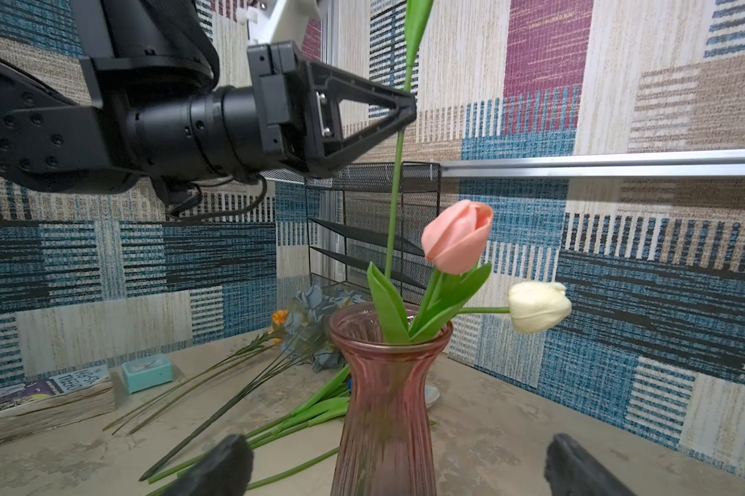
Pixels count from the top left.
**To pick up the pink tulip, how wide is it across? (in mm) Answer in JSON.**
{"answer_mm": 34}

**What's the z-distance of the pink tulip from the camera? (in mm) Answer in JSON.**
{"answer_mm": 168}

